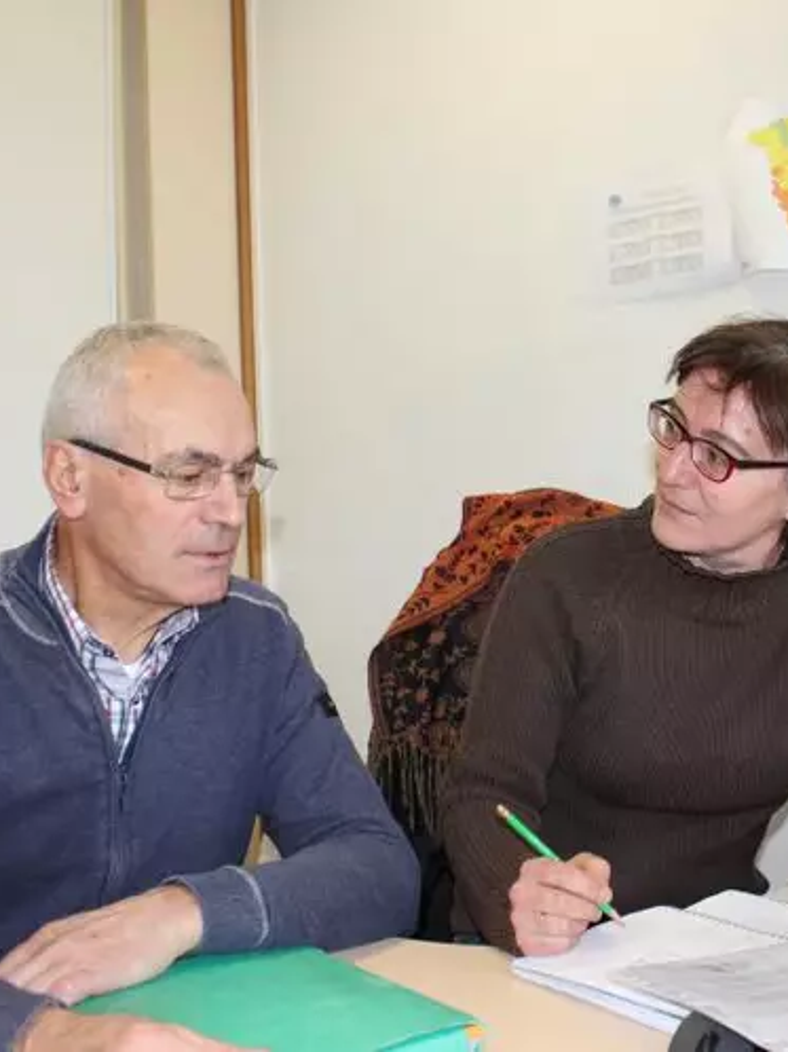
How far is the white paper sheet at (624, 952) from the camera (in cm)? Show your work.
Opposite edges: (513, 968), (777, 938)
Actual span ~ 24.4 cm
Span in pixels = sqrt((777 - 513)**2 + (968 - 938)**2) = 266 px
Focal length ~ 1350 px
Depth = focal length * actual span / span in pixels = 1350 * 24.4 / 266 = 123.8 cm
